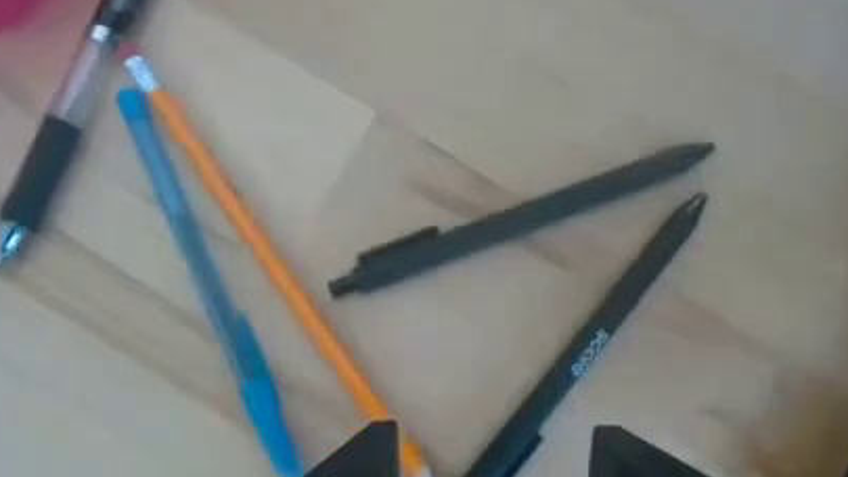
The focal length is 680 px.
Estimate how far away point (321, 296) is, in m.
0.237
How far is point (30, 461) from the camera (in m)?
0.228
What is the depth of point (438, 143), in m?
0.243
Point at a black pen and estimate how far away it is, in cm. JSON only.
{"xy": [505, 457], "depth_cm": 23.3}
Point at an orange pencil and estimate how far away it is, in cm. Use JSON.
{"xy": [179, 128], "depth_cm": 23.4}
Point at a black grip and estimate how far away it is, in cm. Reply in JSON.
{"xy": [53, 147], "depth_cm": 23.0}
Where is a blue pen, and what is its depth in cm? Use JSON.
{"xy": [231, 325], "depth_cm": 23.2}
